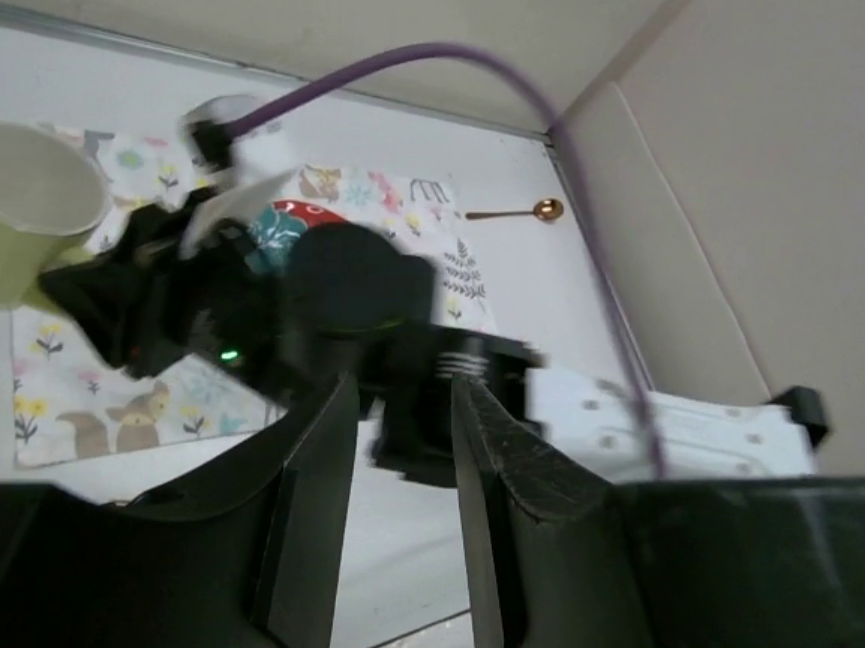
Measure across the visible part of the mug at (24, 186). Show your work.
True span ~ 10.0 cm
Opposite edges: (24, 125), (24, 293)
Span in pixels = 293 - 125 = 168 px
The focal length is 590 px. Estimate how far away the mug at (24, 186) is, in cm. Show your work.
Distance from the camera = focal length * true span / span in pixels = 590 * 10.0 / 168 = 35.1 cm
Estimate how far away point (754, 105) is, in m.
0.850
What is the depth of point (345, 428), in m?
0.136
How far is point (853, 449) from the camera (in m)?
0.762
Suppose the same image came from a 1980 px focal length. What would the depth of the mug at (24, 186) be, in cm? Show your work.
Distance from the camera = focal length * true span / span in pixels = 1980 * 10.0 / 168 = 117.9 cm
